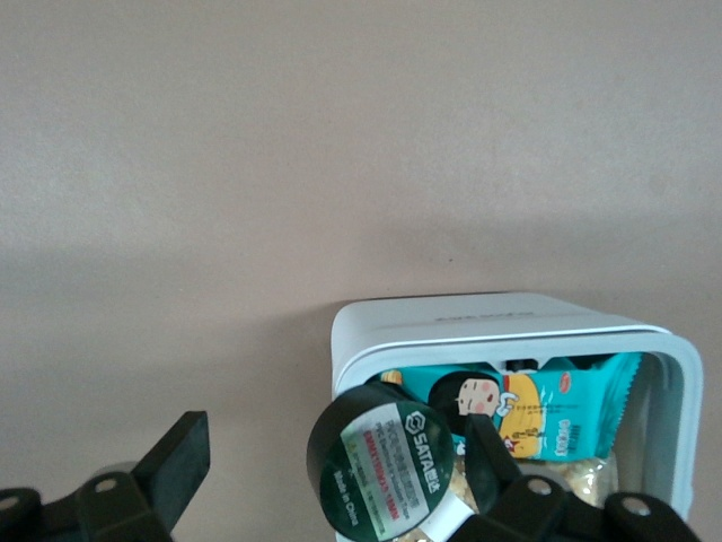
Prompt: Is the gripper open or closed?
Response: It is open

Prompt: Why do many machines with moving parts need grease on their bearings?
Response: Grease reduces friction and wear, so the bearings run smoothly and last longer.

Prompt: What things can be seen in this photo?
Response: A white plastic bin holding a teal snack packet and other items, a roll of black tape with a label, and two black gripper fingers over a plain pale surface.

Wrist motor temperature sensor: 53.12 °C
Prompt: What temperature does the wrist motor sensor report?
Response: The wrist motor sensor reports 53.12 °C.

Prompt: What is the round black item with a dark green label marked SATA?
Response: A roll of tape

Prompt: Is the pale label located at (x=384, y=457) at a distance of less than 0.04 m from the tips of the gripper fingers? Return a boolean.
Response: True

